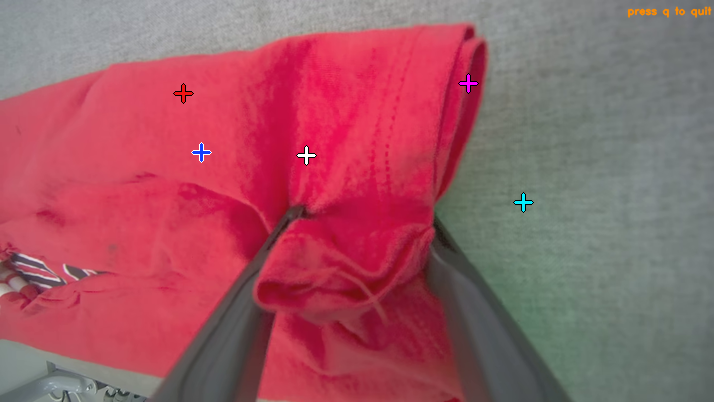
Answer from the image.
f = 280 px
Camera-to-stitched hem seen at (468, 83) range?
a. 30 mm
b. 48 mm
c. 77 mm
c
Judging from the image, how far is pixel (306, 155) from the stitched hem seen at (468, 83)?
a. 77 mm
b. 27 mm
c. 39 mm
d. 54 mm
d
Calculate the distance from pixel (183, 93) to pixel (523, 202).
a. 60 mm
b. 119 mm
b
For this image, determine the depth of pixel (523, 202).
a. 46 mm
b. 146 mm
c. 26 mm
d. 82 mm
d
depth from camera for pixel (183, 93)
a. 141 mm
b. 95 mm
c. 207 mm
b
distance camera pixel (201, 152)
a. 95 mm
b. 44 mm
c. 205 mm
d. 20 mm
a
